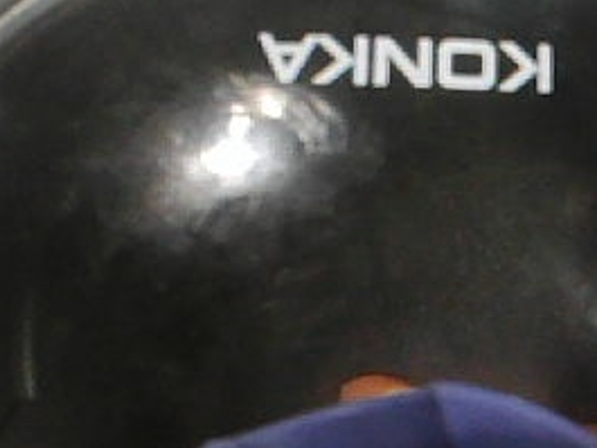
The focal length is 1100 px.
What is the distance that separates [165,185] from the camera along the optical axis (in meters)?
0.184

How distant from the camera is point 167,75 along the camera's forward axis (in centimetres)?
17.7

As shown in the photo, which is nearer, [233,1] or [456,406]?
[456,406]

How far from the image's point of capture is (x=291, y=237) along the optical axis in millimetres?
185

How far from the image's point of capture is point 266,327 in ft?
0.618

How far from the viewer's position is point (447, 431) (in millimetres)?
92

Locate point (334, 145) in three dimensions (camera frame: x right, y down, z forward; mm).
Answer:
(6, -13, 181)

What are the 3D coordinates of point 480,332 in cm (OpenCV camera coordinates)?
(3.1, 1.9, 18.7)

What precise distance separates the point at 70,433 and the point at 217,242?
0.084 m

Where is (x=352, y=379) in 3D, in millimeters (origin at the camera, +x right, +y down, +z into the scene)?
(9, 27, 189)

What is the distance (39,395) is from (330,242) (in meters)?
0.054

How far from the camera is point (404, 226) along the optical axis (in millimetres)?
184

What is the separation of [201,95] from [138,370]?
0.155ft

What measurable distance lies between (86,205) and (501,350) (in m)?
0.073

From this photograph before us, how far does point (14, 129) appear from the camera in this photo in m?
0.174

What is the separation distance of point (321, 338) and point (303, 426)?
9.5 centimetres

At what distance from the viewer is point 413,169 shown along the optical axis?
18.2 cm

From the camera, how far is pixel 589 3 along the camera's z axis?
165 millimetres

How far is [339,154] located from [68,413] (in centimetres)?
8.5

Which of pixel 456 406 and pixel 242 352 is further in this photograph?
pixel 242 352
